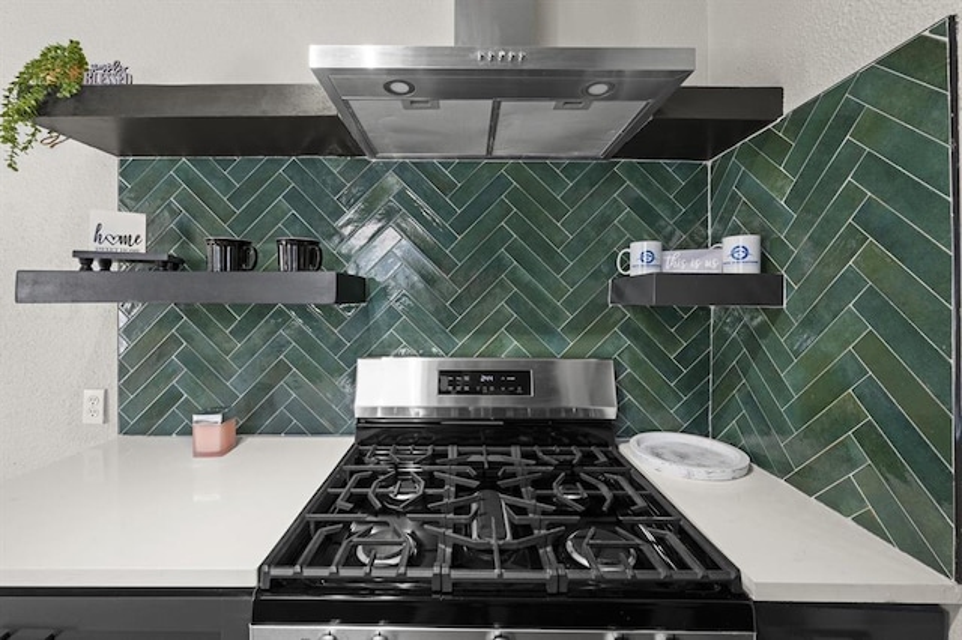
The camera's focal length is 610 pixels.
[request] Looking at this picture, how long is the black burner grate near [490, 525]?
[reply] About 74.1 centimetres.
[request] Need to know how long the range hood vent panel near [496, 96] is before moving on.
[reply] About 62.7 centimetres.
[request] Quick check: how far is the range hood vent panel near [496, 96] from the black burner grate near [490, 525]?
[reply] About 74.7 centimetres.
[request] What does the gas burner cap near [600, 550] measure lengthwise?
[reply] About 11.6 centimetres.
